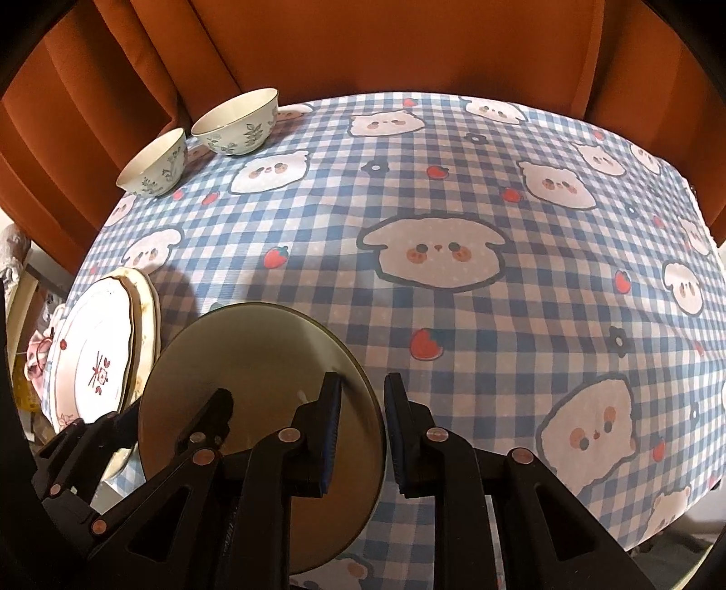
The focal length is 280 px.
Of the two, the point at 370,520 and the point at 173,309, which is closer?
the point at 370,520

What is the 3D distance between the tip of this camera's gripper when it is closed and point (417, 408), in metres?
0.04

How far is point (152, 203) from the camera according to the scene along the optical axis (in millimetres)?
318

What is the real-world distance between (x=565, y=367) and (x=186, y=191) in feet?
1.52

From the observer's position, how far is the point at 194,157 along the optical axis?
1.165ft

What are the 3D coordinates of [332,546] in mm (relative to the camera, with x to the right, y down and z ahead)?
(-11, 88, 77)

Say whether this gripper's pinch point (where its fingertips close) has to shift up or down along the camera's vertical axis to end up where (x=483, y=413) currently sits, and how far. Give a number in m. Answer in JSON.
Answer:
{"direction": "down", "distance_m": 0.028}

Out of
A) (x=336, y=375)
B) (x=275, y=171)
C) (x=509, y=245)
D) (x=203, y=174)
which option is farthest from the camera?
(x=203, y=174)

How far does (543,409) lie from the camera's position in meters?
0.15

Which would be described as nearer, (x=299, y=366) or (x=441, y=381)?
(x=299, y=366)

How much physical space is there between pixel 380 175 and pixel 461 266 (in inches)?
5.13

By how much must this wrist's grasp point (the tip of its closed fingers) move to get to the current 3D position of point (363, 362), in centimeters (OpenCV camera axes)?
(0.1, -0.3, 5.2)

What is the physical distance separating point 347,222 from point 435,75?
331mm

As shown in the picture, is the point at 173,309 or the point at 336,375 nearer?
the point at 336,375

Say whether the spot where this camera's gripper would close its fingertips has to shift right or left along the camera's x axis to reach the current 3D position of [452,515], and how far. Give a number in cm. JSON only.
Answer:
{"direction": "right", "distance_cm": 1.9}

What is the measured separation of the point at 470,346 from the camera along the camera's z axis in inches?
6.94

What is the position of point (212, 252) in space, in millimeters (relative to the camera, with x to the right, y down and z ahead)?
(-146, -58, 243)

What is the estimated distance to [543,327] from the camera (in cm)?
17.4

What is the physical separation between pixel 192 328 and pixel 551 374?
0.737 feet

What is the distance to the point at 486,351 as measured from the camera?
0.567 ft

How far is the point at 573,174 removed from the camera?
242 mm

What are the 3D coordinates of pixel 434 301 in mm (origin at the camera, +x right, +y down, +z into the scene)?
(52, -7, 193)

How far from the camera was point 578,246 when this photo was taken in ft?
0.65

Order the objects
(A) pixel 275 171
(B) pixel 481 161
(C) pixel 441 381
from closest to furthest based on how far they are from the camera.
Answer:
1. (C) pixel 441 381
2. (B) pixel 481 161
3. (A) pixel 275 171

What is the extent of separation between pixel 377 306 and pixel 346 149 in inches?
8.24

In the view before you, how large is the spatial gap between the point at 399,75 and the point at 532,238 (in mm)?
341

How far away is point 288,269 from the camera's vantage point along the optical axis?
0.725 ft
